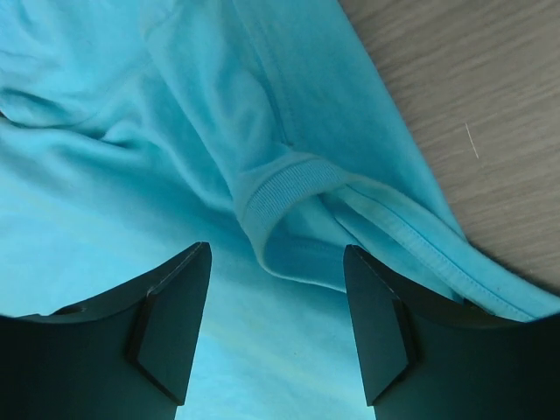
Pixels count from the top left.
Q1. Measure the straight-line distance from the surface at (388, 217) to the surface at (30, 75).
1: 214 millimeters
2: 615 millimeters
3: 362 millimeters
4: 126 millimeters
A1. 1: 214 millimeters

Q2. Camera distance of the surface at (527, 71)?
1: 130 millimeters
2: 85 millimeters
A2. 1: 130 millimeters

Q3. What's the camera's distance to the surface at (30, 75)?
1: 422 millimeters
2: 195 millimeters
3: 287 millimeters
4: 622 millimeters
A3. 2: 195 millimeters

Q4. How far off is the surface at (236, 94) from whoever took this picture?
1: 98 millimeters
2: 156 millimeters
A4. 2: 156 millimeters

Q5. Compute the depth difference, the surface at (73, 271) minus the surface at (523, 204).
1: 105 millimeters
2: 75 millimeters
3: 38 millimeters
4: 53 millimeters
A5. 1: 105 millimeters

Q6. What's the camera's distance to the surface at (82, 44)?
1: 794 millimeters
2: 180 millimeters
3: 378 millimeters
A6. 2: 180 millimeters

Q7. Tell me the distance between the surface at (73, 271) and the surface at (523, 204).
1: 2485 millimeters
2: 584 millimeters
3: 1205 millimeters
4: 283 millimeters
A7. 4: 283 millimeters

